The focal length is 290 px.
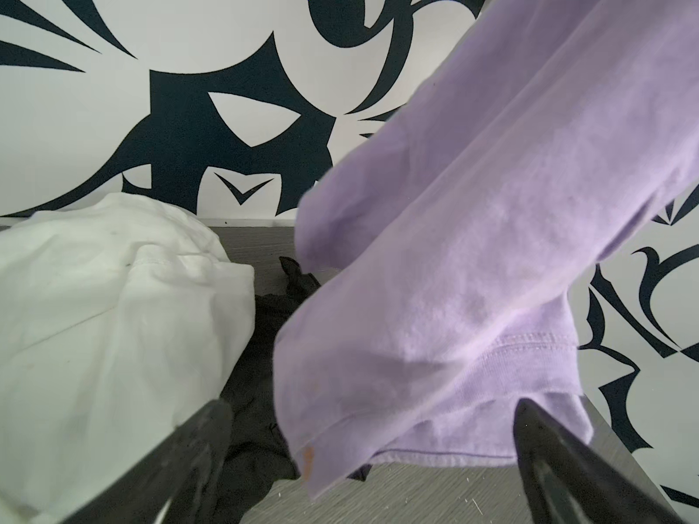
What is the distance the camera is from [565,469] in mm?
65

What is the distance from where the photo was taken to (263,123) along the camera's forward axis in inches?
16.85

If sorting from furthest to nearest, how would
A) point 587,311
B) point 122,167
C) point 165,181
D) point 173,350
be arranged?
point 587,311, point 165,181, point 122,167, point 173,350

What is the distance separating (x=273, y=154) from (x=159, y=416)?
0.37 meters

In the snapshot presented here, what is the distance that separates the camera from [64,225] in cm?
25.7

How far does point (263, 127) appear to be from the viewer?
43.3cm

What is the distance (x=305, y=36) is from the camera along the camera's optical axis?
36.9 cm

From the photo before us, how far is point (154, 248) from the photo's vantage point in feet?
0.84

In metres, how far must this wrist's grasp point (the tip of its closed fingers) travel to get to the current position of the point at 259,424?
0.22

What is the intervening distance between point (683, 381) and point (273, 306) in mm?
735

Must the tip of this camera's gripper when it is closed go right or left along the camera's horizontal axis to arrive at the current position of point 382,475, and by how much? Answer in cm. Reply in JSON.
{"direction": "right", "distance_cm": 3.3}

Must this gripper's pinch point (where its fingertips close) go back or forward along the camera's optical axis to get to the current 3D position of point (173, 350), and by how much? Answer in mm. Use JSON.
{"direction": "forward", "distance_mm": 129}

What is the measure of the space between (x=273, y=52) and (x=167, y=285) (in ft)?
0.98

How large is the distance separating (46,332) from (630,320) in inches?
33.31

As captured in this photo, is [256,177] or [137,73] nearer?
[137,73]

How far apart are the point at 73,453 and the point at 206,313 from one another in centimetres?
10.1

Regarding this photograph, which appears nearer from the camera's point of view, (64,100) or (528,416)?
(528,416)

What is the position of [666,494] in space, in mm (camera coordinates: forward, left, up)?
(526, -595, -409)

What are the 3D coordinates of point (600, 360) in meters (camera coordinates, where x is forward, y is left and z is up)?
(0.601, -0.538, -0.196)

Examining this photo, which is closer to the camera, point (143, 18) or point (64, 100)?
point (143, 18)

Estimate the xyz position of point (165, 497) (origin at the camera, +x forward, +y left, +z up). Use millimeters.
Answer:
(77, 45, -54)

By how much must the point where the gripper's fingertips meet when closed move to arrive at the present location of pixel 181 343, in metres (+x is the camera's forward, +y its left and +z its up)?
(0.133, 0.130, -0.009)

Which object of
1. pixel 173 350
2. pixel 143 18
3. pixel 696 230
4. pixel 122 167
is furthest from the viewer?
pixel 696 230

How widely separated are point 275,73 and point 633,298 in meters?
0.75

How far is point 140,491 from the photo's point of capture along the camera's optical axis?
6.8 centimetres

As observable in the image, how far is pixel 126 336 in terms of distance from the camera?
0.694 feet

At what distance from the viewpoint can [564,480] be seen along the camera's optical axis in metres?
0.07
